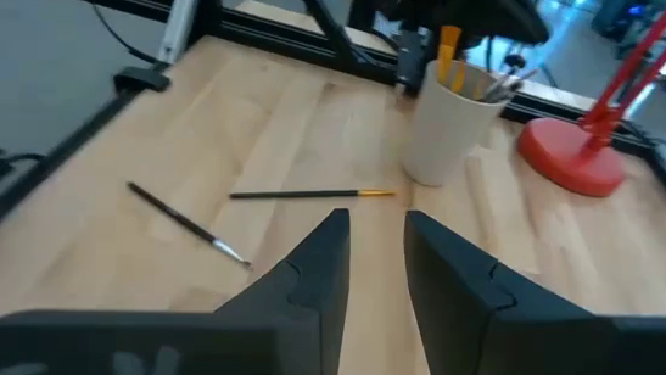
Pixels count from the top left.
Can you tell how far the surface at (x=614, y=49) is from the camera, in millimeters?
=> Roughly 4153 mm.
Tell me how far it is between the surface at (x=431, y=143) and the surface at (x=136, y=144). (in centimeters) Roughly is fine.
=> 30 cm
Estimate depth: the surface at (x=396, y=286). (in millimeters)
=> About 343 mm.
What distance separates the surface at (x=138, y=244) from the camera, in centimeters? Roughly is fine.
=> Its depth is about 32 cm.
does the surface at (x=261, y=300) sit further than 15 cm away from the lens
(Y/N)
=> N
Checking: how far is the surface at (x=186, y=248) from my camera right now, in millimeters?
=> 328 mm, roughly.
